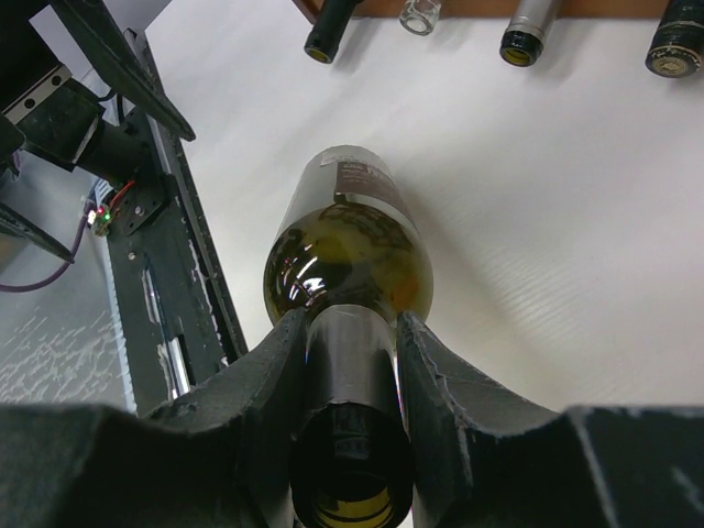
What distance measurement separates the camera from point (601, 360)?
10.46 inches

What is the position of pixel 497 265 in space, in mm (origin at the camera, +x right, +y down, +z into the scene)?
(97, 1, 316)

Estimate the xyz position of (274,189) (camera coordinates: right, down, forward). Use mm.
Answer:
(-74, -70, 454)

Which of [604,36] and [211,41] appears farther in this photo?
[211,41]

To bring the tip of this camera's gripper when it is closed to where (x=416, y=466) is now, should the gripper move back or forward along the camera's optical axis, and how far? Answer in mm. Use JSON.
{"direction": "back", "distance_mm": 42}

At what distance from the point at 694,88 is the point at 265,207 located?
340 mm

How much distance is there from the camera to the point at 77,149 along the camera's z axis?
1.652 feet

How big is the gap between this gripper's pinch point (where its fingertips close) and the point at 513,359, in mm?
178

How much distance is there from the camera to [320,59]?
0.451 meters

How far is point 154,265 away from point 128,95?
274 mm

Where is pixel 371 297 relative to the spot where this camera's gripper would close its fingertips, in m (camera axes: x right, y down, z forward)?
(0.006, -0.005, 0.022)

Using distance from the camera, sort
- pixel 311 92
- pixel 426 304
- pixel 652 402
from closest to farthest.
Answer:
1. pixel 426 304
2. pixel 652 402
3. pixel 311 92

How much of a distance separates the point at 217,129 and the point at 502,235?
0.359 metres

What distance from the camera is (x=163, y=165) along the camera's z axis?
55.9 cm

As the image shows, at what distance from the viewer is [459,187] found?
0.350 meters

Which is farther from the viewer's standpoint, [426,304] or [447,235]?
[447,235]

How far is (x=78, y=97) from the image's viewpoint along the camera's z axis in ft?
1.604

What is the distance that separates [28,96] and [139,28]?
0.594m

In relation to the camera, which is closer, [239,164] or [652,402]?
[652,402]

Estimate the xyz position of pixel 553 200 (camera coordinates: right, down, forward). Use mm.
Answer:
(132, -41, 310)

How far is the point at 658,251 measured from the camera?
0.880 ft

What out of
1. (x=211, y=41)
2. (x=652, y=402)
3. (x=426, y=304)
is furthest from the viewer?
(x=211, y=41)

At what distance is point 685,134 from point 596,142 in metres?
0.049

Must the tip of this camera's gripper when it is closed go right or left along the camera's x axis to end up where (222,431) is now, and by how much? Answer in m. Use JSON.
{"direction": "left", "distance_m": 0.017}

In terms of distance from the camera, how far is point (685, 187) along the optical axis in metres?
0.271

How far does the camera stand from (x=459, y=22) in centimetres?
40.1

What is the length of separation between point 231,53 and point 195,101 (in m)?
0.073
